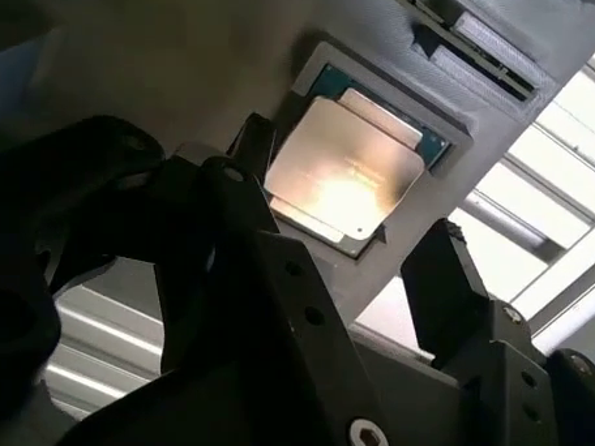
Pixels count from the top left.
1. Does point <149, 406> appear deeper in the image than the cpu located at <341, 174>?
no
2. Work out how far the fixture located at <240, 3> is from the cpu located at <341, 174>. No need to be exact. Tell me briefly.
It's about 6 centimetres.
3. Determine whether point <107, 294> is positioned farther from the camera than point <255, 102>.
yes
